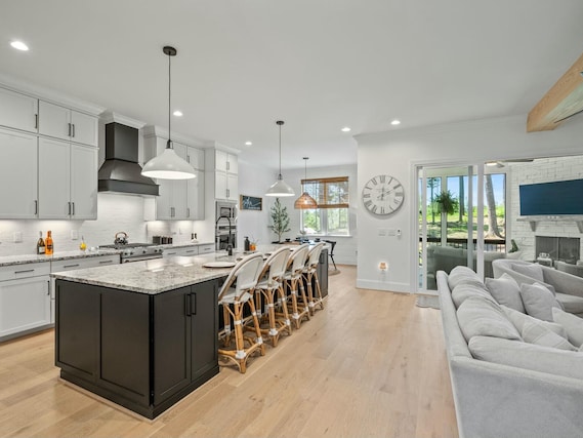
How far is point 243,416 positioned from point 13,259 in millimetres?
3120

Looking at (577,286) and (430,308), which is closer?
(577,286)

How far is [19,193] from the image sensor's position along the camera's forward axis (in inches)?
131

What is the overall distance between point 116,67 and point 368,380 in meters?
3.70

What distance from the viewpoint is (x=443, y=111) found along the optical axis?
4.44 m

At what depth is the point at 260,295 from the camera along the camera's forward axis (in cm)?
392

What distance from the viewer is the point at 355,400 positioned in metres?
2.23

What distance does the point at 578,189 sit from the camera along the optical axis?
475 cm

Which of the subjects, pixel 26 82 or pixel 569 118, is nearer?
pixel 26 82

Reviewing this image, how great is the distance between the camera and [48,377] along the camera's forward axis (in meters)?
2.40

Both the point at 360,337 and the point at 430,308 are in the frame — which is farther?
the point at 430,308

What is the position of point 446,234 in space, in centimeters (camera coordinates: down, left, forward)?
(26, -257, 526)

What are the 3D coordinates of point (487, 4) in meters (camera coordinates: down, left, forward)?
(-1.52, -1.39, 2.26)

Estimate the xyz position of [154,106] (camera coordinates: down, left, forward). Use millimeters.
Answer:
(-1518, 1853, 4089)

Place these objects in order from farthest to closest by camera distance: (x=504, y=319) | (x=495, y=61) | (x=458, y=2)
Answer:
(x=495, y=61) → (x=458, y=2) → (x=504, y=319)

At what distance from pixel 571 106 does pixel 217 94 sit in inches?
155

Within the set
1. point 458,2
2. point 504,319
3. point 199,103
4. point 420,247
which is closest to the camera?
point 504,319

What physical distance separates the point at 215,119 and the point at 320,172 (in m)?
4.76

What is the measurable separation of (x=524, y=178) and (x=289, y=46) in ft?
14.7

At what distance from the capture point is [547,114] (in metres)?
3.80

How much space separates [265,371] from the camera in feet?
8.58

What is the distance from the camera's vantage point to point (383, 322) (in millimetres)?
3892

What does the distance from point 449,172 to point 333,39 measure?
350 centimetres
